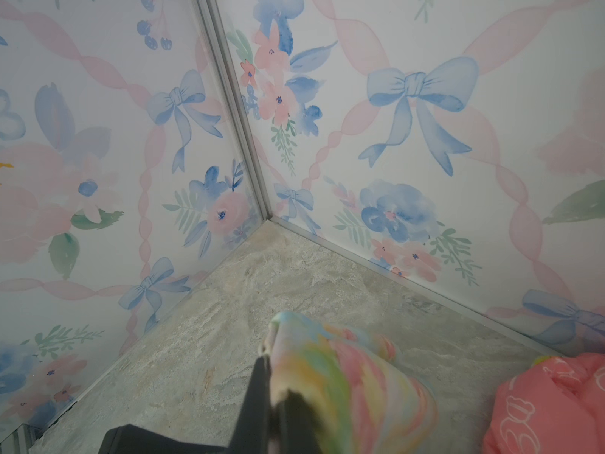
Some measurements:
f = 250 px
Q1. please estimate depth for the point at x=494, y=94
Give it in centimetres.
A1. 33.7 centimetres

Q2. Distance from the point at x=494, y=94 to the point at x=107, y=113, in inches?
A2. 22.9 inches

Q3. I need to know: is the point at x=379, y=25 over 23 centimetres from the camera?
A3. Yes

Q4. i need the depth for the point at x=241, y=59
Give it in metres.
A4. 0.535 metres

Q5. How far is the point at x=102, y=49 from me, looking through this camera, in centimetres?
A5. 38.0 centimetres

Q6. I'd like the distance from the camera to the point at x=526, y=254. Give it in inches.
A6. 16.8 inches

